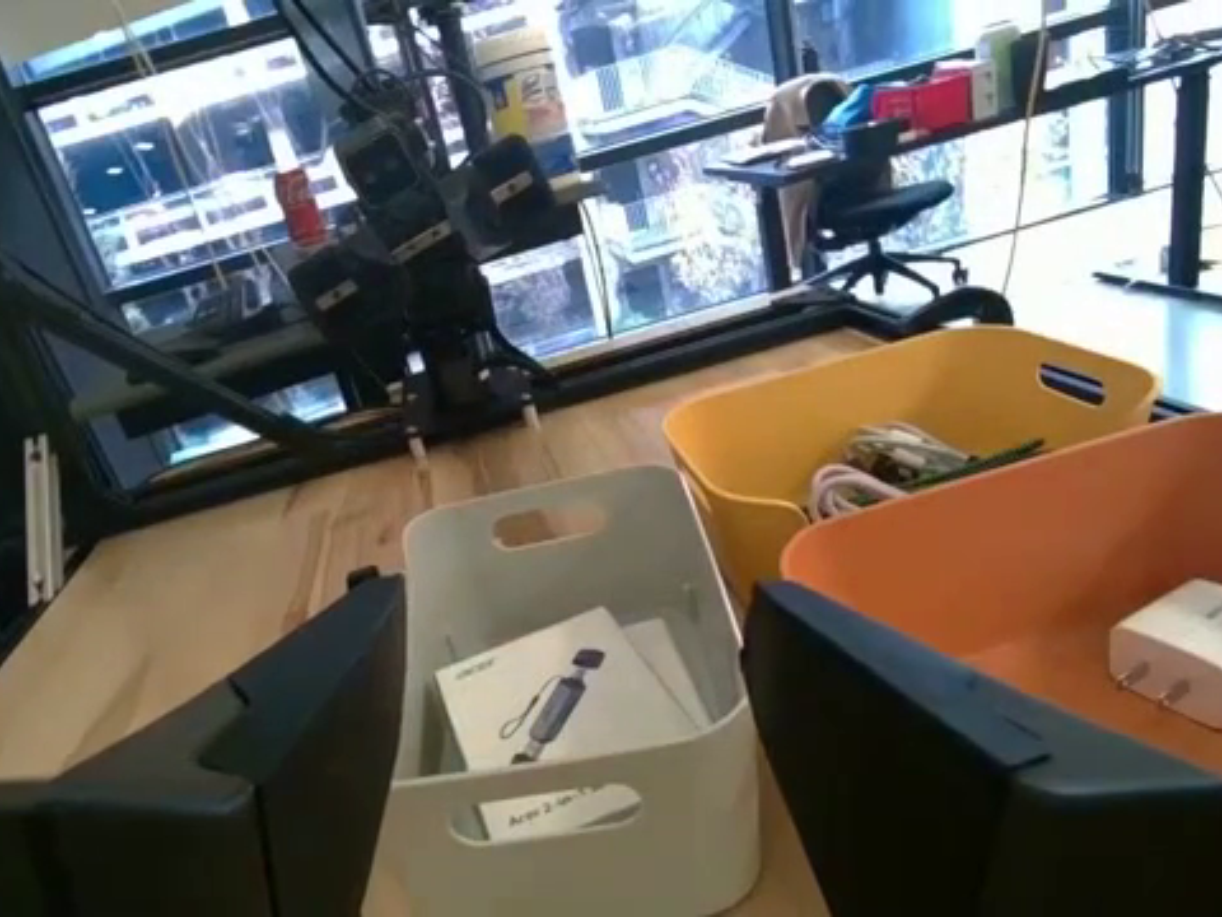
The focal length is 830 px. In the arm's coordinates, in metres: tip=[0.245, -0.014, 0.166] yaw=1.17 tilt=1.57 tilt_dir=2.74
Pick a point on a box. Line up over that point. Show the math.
Box: at (663, 864)
Where the gripper would land: below the image
Offset right in the image ≈ -0.001 m
Offset up in the image ≈ 0.102 m
Image right, in the arm's axes = (cos(yaw), sin(yaw)) = (cos(1.17), sin(1.17)) = (0.390, 0.921)
Image up, in the arm's axes = (-sin(yaw), cos(yaw)) = (-0.921, 0.390)
Move = offset right × image right + offset up × image up = -0.001 × (0.390, 0.921) + 0.102 × (-0.921, 0.390) = (-0.094, 0.039) m
New position = tip + move = (0.245, -0.014) + (-0.094, 0.039) = (0.151, 0.025) m
Distance to move = √((-0.094)² + 0.039²) = 0.102 m
Lined up already (within 0.02 m)? 0.102 ≥ 0.02, so no
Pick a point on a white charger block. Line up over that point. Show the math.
White charger block: at (1207, 650)
Where the gripper would land: below the image
Offset right in the image ≈ 0.195 m
Offset up in the image ≈ 0.144 m
Image right, in the arm's axes = (cos(yaw), sin(yaw)) = (cos(1.17), sin(1.17)) = (0.390, 0.921)
Image up, in the arm's axes = (-sin(yaw), cos(yaw)) = (-0.921, 0.390)
Move = offset right × image right + offset up × image up = 0.195 × (0.390, 0.921) + 0.144 × (-0.921, 0.390) = (-0.057, 0.236) m
New position = tip + move = (0.245, -0.014) + (-0.057, 0.236) = (0.188, 0.222) m
Distance to move = √((-0.057)² + 0.236²) = 0.243 m
Lined up already (within 0.02 m)? 0.243 ≥ 0.02, so no
